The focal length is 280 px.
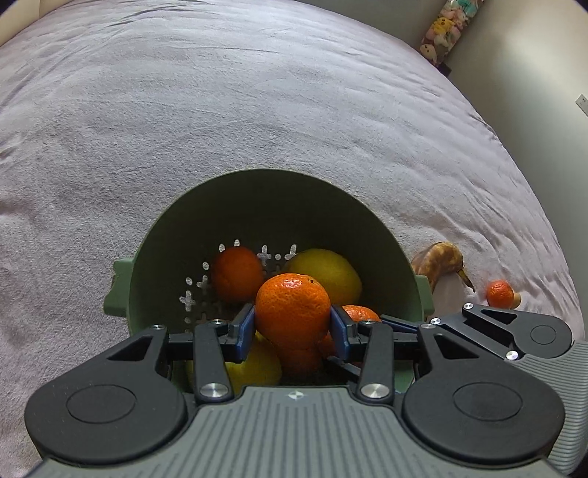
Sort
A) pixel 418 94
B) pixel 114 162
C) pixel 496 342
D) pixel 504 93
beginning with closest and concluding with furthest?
pixel 496 342, pixel 114 162, pixel 418 94, pixel 504 93

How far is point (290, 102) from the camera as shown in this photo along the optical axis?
0.404m

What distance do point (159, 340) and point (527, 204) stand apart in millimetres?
940

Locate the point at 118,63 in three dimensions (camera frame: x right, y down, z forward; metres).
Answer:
(-0.331, -0.341, 0.346)

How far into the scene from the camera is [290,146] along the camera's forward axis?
1.133 ft

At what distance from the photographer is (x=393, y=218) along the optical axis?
1.114 ft

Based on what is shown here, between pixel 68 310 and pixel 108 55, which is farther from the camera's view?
pixel 108 55

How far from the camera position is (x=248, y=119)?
0.350 metres

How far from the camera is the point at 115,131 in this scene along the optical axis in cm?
26.8

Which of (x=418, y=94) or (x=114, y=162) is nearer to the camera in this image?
(x=114, y=162)

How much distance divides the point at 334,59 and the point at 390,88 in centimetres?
16.6

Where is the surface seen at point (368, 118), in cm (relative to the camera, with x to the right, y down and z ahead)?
(13.4, -23.4, 45.4)

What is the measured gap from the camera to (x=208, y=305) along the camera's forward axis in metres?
0.218

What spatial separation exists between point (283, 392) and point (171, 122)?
13.75 inches

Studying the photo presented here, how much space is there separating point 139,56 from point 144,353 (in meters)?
0.559

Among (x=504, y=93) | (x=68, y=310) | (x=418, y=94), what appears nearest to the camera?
(x=68, y=310)

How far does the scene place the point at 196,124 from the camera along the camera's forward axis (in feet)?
1.033

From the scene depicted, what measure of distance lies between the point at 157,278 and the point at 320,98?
16.46 inches

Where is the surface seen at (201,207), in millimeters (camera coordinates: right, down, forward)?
(-68, -27, 189)

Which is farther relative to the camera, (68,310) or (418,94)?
(418,94)

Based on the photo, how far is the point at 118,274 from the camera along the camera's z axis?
13.1 cm

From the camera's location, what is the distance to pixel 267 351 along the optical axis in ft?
0.540

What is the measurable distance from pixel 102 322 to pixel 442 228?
1.399 ft
